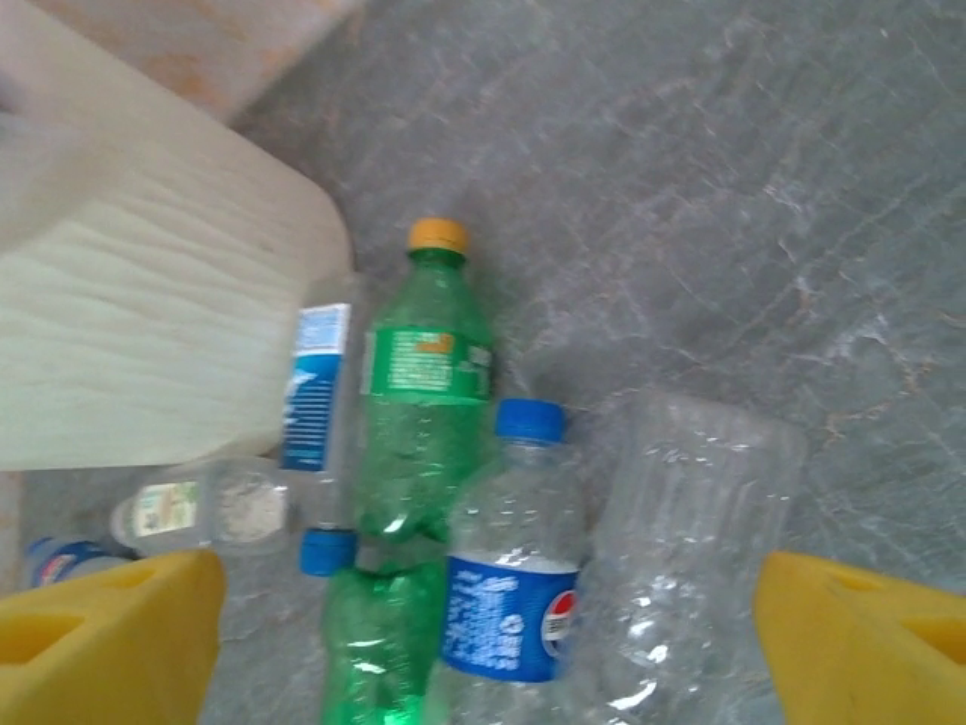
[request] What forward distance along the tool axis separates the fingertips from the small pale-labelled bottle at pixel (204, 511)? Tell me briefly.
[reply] Estimated 0.193 m.
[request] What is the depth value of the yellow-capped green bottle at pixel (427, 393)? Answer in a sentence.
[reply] It's roughly 0.271 m from the lens.
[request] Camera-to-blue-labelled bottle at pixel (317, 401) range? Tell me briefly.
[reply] Approximately 0.309 m.
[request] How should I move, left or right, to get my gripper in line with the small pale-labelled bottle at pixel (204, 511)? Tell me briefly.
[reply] My answer: left.
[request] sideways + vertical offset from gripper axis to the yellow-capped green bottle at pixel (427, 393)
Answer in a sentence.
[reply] In the gripper frame, pointing the fingers straight at the yellow-capped green bottle at pixel (427, 393) calls for a shift of 0.028 m to the left and 0.061 m down.
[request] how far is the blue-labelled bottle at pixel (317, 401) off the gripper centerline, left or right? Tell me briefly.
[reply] Should be 0.090 m to the left.
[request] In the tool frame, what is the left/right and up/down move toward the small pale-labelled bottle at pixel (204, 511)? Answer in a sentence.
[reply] It's 0.162 m to the left and 0.152 m down.
